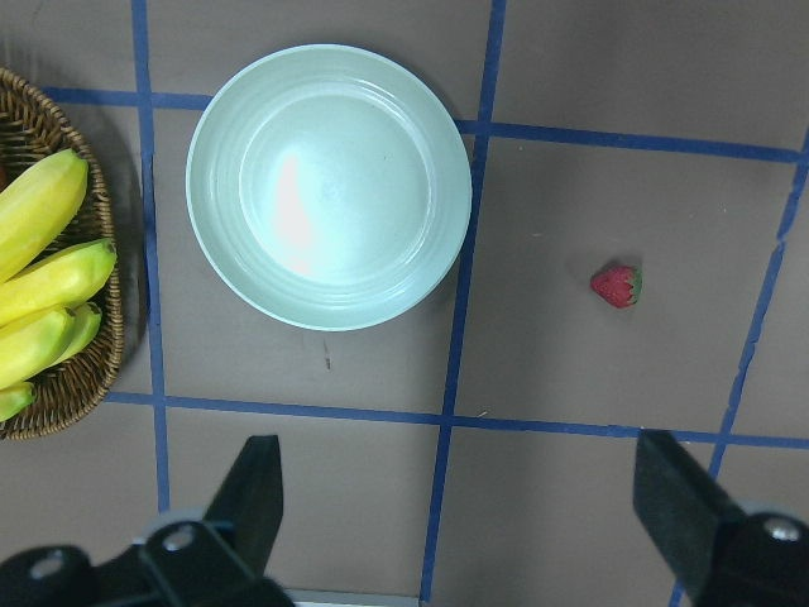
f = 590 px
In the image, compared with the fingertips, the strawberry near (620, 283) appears higher.
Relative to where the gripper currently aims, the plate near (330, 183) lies 7.9cm left and 6.6cm up.
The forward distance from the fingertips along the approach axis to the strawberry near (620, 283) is 28.3cm.
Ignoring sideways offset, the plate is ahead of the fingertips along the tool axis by 28.7cm.
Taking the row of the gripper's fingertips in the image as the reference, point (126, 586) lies below it.
